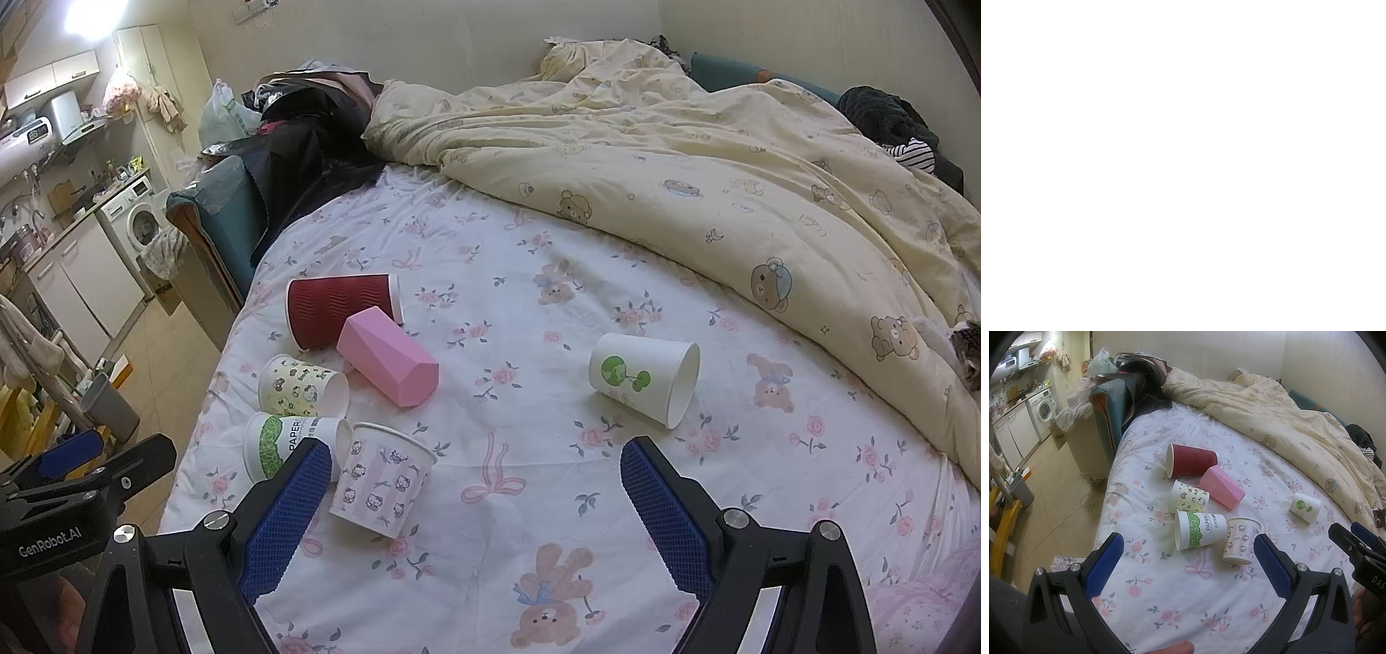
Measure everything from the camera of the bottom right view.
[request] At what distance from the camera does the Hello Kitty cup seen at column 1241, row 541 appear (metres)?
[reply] 0.226 m from the camera.
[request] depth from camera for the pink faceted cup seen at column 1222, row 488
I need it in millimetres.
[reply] Around 315 mm.
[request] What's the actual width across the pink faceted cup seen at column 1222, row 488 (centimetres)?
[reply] That'd be about 5.9 cm.
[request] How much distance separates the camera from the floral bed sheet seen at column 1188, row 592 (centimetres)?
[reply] 20.7 cm or so.
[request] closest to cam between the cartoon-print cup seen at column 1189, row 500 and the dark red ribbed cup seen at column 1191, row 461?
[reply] Closer: the cartoon-print cup
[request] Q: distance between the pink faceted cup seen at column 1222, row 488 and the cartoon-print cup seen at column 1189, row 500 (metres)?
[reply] Just about 0.082 m.
